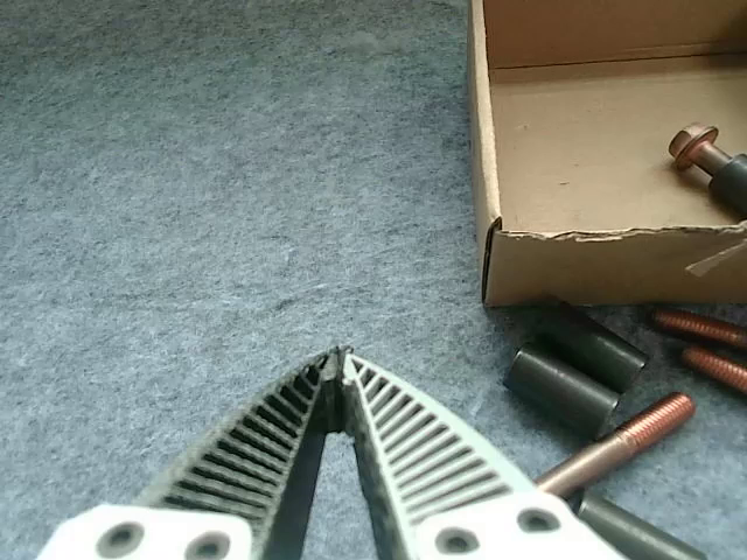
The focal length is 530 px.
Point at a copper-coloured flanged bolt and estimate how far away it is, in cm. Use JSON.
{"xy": [691, 146], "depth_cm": 22.2}
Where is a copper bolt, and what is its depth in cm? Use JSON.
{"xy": [634, 436], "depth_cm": 16.4}
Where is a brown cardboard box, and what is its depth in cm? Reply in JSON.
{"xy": [585, 86], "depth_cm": 26.5}
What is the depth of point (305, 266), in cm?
23.0
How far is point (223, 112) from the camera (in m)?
0.300
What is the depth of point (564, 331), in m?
0.182
